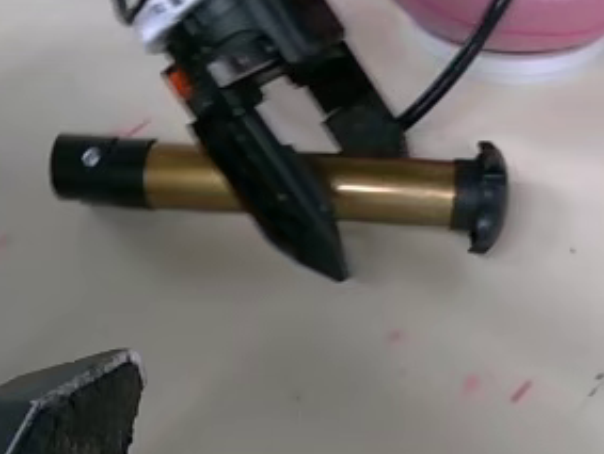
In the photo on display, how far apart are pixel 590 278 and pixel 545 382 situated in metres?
0.053

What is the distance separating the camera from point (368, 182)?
0.332 m

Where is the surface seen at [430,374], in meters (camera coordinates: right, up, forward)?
(0.048, -0.055, 0.308)

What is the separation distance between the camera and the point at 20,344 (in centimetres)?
33.5

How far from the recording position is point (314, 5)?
0.296 meters

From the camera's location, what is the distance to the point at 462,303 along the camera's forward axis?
12.87 inches

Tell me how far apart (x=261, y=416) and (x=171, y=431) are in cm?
3.3

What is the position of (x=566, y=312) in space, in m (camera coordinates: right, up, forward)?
(0.103, -0.033, 0.321)

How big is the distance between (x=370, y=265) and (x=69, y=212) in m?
0.137

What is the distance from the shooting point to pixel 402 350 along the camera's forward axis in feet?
1.035

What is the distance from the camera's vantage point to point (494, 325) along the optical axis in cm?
31.9

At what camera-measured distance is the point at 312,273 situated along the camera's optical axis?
34.2 cm

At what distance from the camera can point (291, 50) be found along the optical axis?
0.284 m

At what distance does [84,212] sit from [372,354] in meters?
0.148

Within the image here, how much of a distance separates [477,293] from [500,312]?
0.012 meters

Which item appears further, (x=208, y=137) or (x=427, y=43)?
(x=427, y=43)

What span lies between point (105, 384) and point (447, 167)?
0.843 ft

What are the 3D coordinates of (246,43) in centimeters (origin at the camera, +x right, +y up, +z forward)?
(-1.8, 5.9, 28.5)

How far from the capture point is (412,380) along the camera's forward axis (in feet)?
1.008
